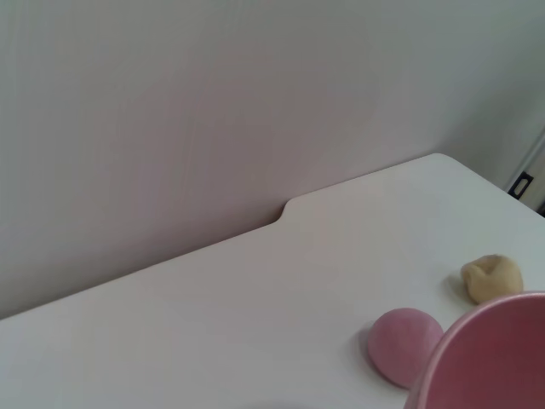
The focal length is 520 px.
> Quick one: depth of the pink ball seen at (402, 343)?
15.7 in
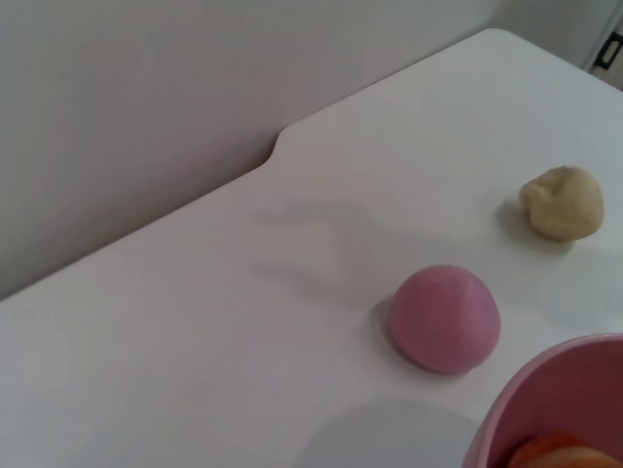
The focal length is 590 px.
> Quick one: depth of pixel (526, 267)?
16.8 in
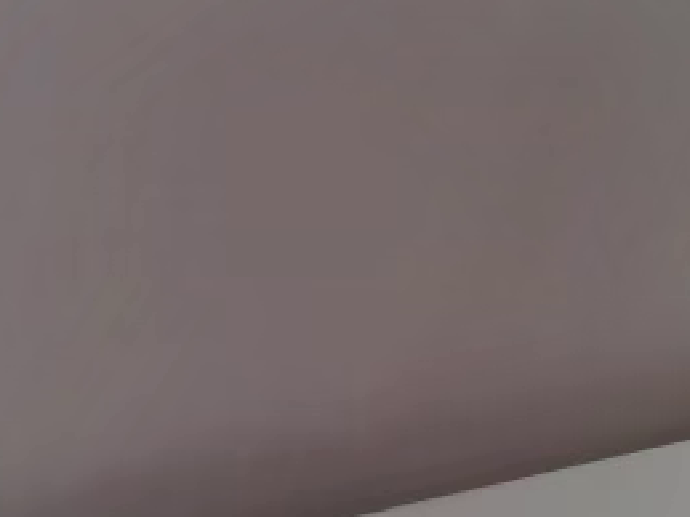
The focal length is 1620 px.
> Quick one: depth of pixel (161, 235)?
14.1 in
